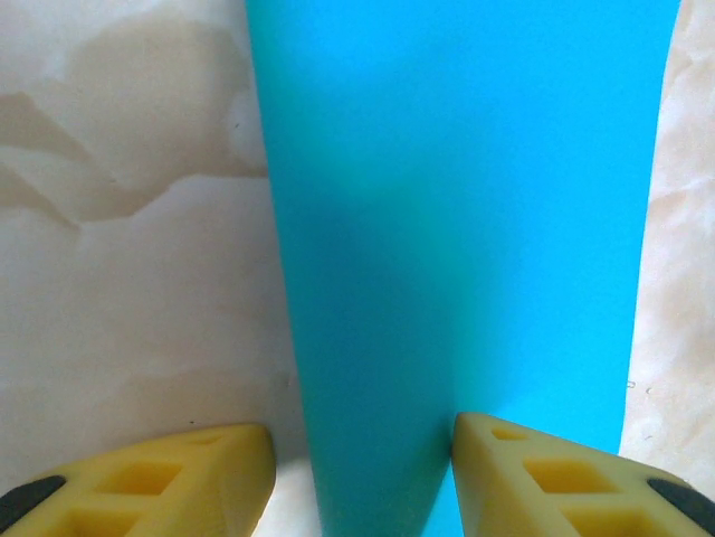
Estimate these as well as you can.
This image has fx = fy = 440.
Camera-to-surface at (x=217, y=160) range?
6.6 cm
What's the as-the-crow-flies distance from the surface at (x=488, y=358) to the surface at (x=102, y=354)?
7.3 cm
What distance separates the surface at (x=32, y=509) from the camera?
5.8 cm
Which is the closer of the two, the surface at (x=102, y=354) or the surface at (x=488, y=358)?
the surface at (x=102, y=354)
How far into the scene is the surface at (x=649, y=489), counting from the camera?
6.2 cm
Please tell me the depth of the surface at (x=301, y=473) as seen from the camera.
8.7 cm
Determine the distance from the surface at (x=530, y=82) to the surface at (x=217, y=160).
5.5 cm
